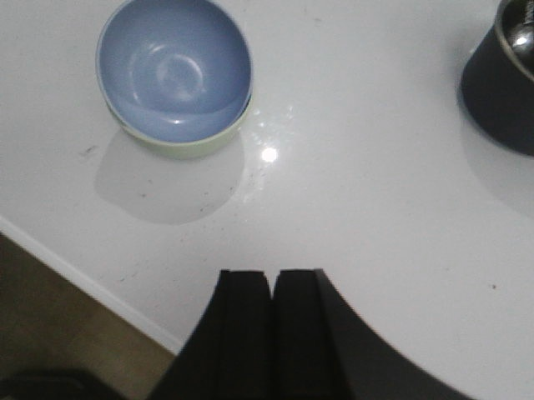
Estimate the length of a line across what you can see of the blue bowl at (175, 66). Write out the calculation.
Real size ≈ 13.4 cm
Edges: (97, 73), (251, 73)
Size in the image = 251 - 97 = 154 px
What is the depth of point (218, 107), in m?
0.41
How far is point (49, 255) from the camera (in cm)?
35.8
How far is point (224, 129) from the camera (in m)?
0.36
